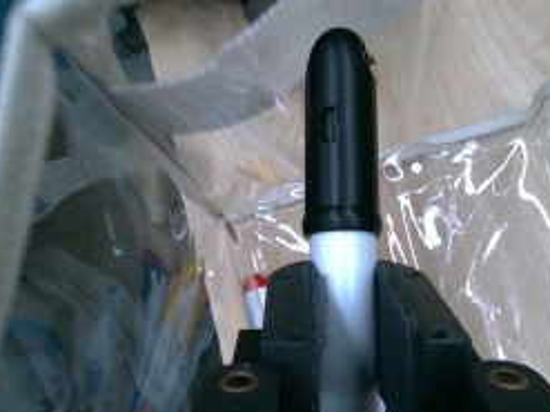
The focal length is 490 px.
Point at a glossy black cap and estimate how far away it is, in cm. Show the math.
Pixel: (339, 81)
Edge pixels: (306, 132), (375, 132)
Size in pixels = 375 - 306 = 69 px
True size: about 1.6 cm
Distance from the camera = focal length * true size / size in pixels = 490 * 1.6 / 69 = 11.4 cm
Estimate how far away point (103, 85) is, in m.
0.11
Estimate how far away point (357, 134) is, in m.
0.11
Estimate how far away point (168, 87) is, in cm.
12.1
